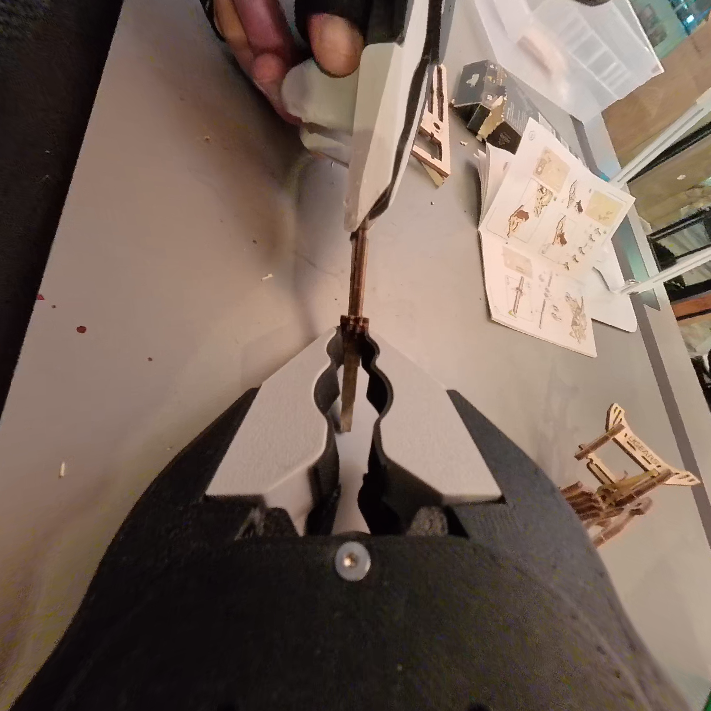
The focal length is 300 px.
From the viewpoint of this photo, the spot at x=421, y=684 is four centimetres away.
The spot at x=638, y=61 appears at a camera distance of forty-three centimetres.
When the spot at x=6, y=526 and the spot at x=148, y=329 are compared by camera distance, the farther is the spot at x=148, y=329.
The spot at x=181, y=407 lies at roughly twelve centimetres from the camera.
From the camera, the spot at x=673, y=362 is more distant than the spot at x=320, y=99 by thirty centimetres.
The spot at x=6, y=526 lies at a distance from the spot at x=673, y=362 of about sixty-seven centimetres.
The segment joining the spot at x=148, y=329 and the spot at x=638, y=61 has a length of seventy-two centimetres.
